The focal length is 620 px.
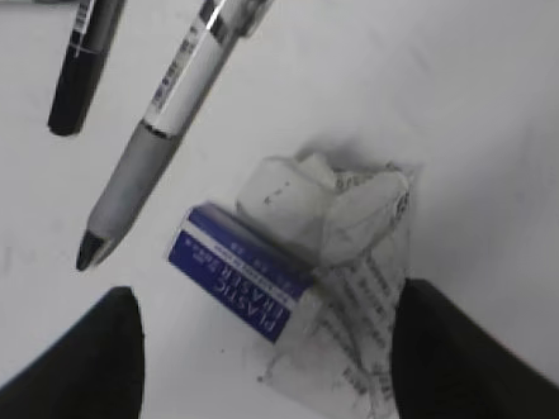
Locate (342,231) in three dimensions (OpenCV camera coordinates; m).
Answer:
(0.018, 0.006, 0.179)

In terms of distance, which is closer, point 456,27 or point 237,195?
point 456,27

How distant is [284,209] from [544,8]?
0.088 meters

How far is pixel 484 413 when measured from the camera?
3.10 inches

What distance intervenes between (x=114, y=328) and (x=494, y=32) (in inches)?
4.89

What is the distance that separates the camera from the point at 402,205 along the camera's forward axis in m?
0.179

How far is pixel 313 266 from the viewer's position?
181mm

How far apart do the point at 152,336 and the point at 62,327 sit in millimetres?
31

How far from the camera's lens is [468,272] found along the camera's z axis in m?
0.183

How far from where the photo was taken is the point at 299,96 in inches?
6.93

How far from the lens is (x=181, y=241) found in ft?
0.600

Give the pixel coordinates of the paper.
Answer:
[355, 252]

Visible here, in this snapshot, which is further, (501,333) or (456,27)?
(501,333)

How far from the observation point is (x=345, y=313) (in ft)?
0.564

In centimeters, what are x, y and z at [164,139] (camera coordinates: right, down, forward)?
(-3.4, -2.0, 18.1)

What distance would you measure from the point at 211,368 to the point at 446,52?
122 millimetres

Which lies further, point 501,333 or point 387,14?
point 501,333

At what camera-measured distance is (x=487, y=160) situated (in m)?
0.174
